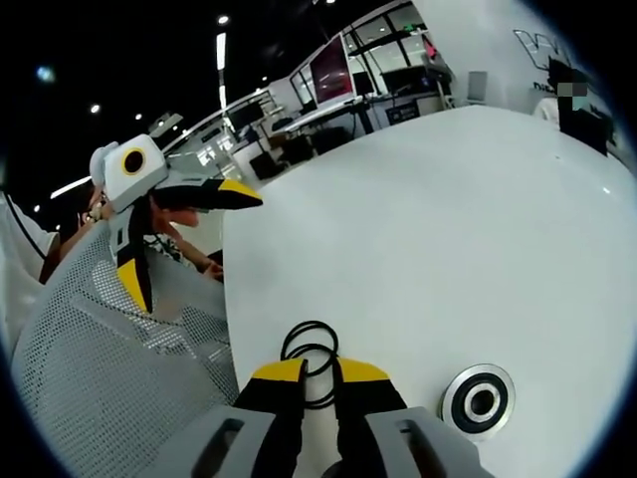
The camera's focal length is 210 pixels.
(1) What's the camera depth reading for the surface at (x=420, y=226)?
1: 538 millimetres 2: 186 millimetres 3: 316 millimetres
Solution: 2
(2) Depth to the surface at (x=252, y=97), please.
1: 3866 millimetres 2: 6450 millimetres
Solution: 1
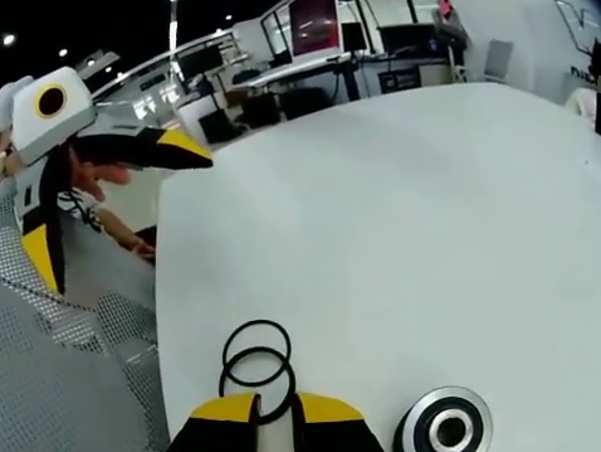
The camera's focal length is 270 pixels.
(3) What's the camera depth reading for the surface at (x=199, y=107)?
1: 10898 millimetres 2: 3124 millimetres 3: 5835 millimetres
Solution: 2
(4) Depth to the surface at (x=181, y=412), please.
1: 114 millimetres 2: 65 millimetres 3: 37 millimetres
Solution: 1
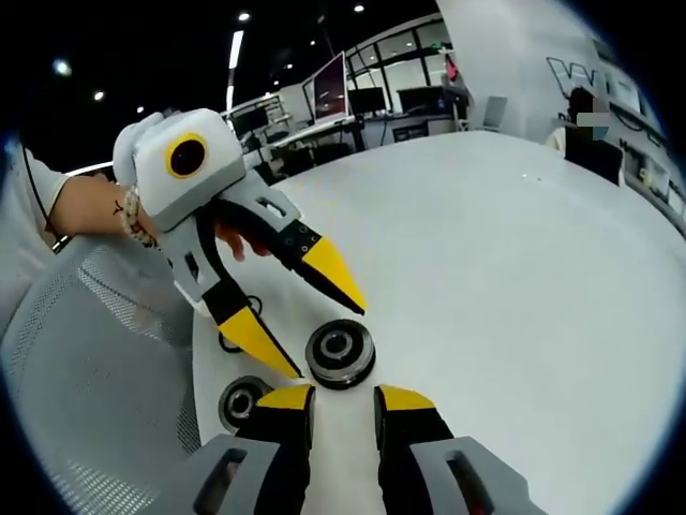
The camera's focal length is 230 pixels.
(5) What's the camera depth reading for the surface at (x=312, y=256)?
1: 238 millimetres 2: 76 millimetres 3: 134 millimetres 4: 423 millimetres
Solution: 3
(6) Depth to the surface at (x=531, y=207), please.
1: 383 millimetres 2: 224 millimetres
Solution: 2
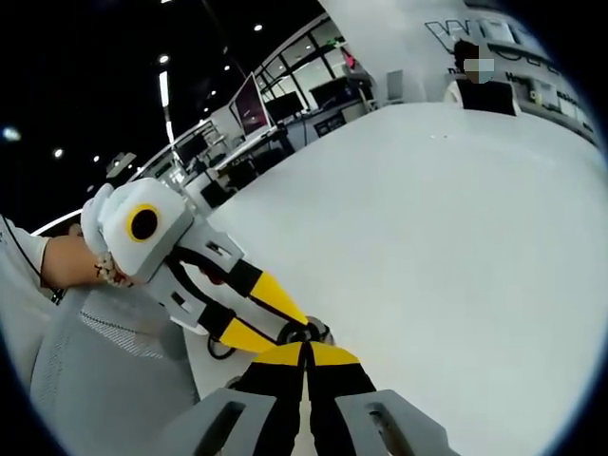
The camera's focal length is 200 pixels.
(7) What's the camera depth reading for the surface at (x=415, y=383)?
1: 90 millimetres 2: 129 millimetres 3: 63 millimetres 4: 185 millimetres
Solution: 1
(8) Depth to the surface at (x=205, y=284), please.
1: 40 millimetres 2: 76 millimetres 3: 279 millimetres 4: 146 millimetres
Solution: 3
